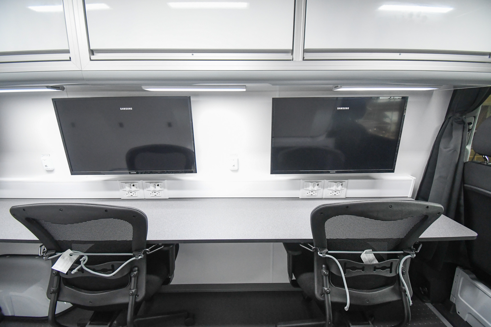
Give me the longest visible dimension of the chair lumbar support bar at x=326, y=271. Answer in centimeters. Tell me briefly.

My estimate is 33.8 cm.

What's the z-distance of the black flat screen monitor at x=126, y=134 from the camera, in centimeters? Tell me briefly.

About 108.8 cm.

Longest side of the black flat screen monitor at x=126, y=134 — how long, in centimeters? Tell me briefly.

About 65.0 cm.

